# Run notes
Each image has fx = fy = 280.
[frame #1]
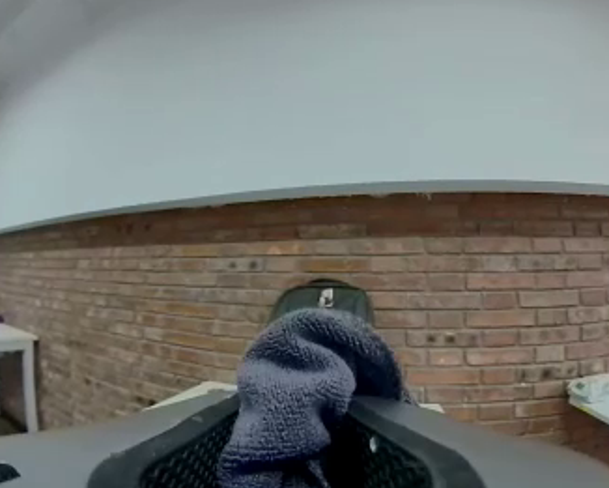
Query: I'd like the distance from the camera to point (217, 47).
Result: 42.6 in
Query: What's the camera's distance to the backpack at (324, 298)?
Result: 32.7 in
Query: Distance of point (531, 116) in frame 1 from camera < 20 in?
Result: no
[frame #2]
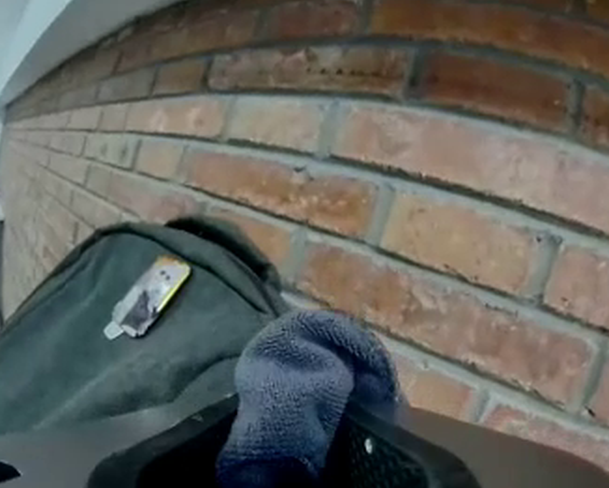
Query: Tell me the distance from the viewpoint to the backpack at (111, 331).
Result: 7.2 in
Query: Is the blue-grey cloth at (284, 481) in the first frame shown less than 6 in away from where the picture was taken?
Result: yes
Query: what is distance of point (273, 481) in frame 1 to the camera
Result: 2.9 in
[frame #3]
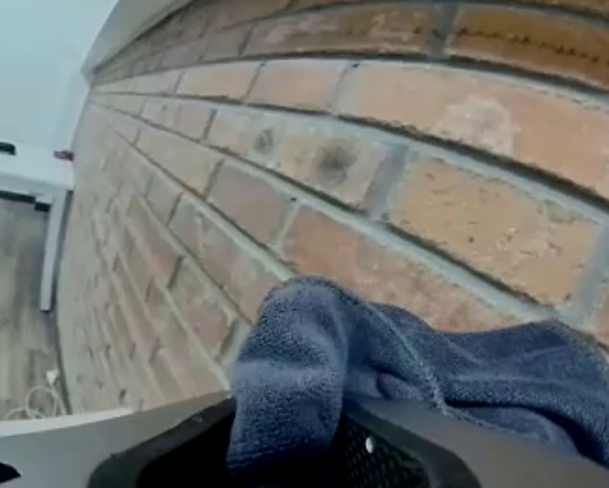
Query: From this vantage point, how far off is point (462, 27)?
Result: 5.7 in
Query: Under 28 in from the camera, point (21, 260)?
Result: no
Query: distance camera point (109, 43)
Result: 36.3 in
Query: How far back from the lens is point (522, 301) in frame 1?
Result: 30.0 in
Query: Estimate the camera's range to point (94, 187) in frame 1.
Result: 43.9 in
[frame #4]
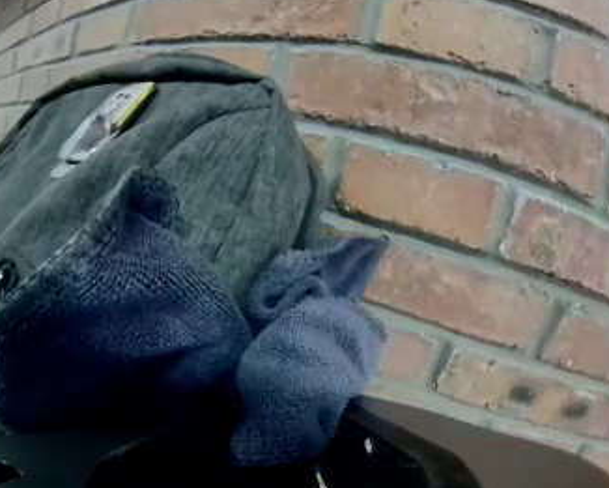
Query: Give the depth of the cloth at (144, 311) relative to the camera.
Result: 3.0 in
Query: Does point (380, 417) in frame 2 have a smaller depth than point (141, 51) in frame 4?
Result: yes
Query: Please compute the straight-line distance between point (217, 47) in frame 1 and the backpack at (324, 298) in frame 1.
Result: 45.2 in
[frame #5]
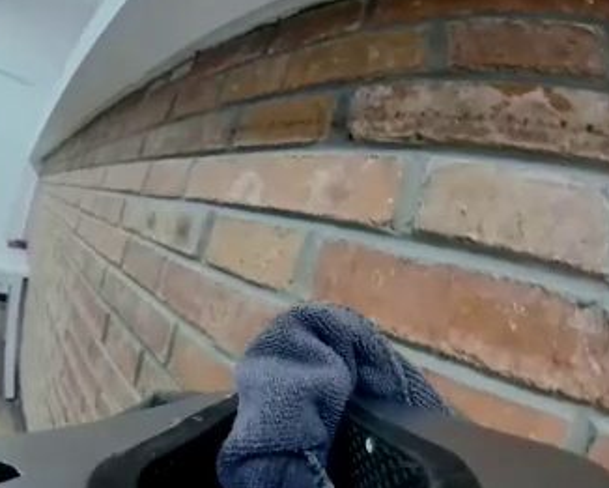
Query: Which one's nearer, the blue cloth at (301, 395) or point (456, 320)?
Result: the blue cloth at (301, 395)
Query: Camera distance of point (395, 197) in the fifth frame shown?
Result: 6.6 in
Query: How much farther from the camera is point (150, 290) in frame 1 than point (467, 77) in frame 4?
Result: 36.8 in
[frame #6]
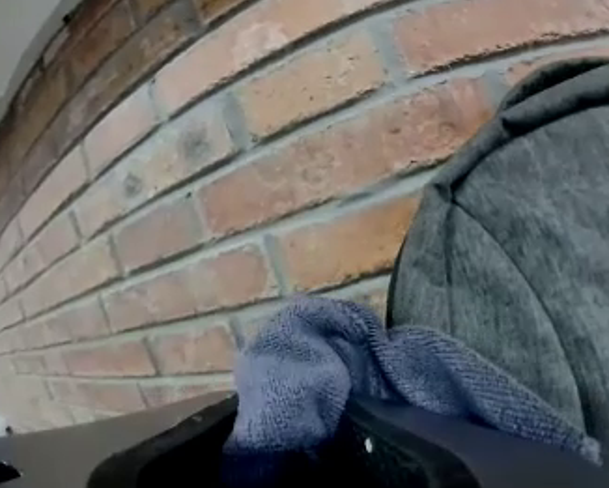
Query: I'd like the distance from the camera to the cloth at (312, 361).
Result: 3.2 in
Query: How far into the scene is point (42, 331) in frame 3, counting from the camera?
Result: 43.9 in
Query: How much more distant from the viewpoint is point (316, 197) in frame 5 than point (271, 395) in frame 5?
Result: 4.9 in
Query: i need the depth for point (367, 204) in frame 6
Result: 7.4 in
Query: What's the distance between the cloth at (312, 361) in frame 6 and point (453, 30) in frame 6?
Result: 8.3 in
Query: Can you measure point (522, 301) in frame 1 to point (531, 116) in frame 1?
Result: 22.8 in
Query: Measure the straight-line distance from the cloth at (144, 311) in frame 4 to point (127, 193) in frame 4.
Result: 1.5 in
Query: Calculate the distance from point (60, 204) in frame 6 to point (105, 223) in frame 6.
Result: 4.0 in
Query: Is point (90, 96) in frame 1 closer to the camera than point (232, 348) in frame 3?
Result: no
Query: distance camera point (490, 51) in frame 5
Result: 5.9 in
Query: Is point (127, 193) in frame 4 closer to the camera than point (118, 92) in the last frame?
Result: yes
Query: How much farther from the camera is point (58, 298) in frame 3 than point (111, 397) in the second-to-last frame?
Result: 30.9 in
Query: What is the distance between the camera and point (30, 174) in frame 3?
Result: 40.1 in
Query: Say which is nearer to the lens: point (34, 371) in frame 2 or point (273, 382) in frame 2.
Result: point (273, 382) in frame 2
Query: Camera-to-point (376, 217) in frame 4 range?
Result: 7.5 in
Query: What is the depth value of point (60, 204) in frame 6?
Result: 11.3 in
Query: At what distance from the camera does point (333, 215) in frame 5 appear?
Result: 7.5 in
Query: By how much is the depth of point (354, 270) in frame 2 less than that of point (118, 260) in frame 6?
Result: 2.1 in
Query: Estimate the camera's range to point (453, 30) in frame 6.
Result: 6.0 in
